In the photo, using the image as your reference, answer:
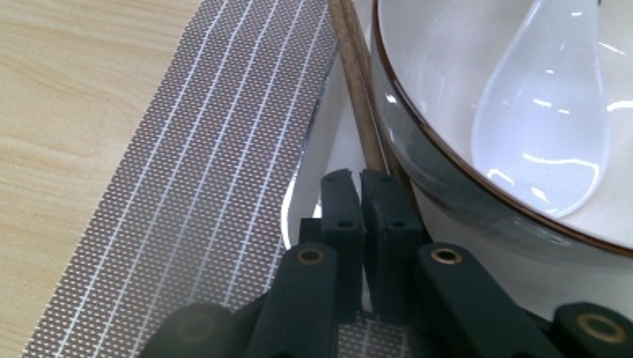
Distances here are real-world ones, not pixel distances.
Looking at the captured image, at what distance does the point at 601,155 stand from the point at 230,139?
0.135 metres

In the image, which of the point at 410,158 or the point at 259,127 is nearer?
the point at 410,158

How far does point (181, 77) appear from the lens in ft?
0.545

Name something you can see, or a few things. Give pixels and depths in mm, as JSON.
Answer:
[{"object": "white bowl", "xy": [436, 72], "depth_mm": 129}, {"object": "spoon", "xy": [552, 96], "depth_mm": 111}]

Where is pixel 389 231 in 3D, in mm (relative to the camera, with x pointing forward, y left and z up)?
(73, -15, -11)

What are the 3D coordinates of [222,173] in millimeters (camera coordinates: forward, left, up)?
(147, 39, 2)

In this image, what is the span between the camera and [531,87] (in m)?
0.112

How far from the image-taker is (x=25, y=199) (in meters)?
0.149

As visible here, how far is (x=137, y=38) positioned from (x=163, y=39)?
14mm

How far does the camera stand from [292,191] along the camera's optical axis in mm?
142

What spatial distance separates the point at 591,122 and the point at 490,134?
3.1cm

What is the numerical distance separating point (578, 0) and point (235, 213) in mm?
135

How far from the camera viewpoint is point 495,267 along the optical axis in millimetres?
109

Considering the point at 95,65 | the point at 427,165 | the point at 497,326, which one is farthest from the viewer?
the point at 95,65

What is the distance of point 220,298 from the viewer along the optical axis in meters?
0.130

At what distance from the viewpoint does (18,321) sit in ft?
0.432

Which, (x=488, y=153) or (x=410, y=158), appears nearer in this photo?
(x=410, y=158)

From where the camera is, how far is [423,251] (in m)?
0.071
